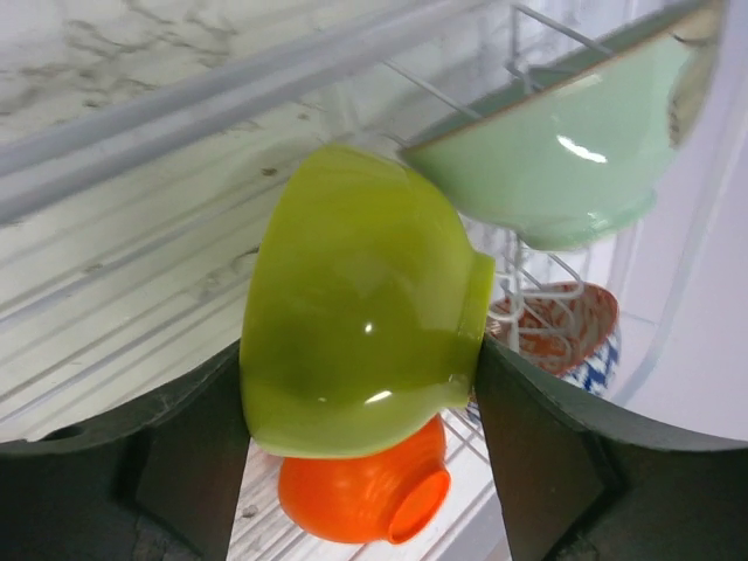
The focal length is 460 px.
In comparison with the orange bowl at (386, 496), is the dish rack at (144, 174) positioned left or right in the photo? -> left
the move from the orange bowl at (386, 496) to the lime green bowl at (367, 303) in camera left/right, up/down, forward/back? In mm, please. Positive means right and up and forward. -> (-8, 102, -112)
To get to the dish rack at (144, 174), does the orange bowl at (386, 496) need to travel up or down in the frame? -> up
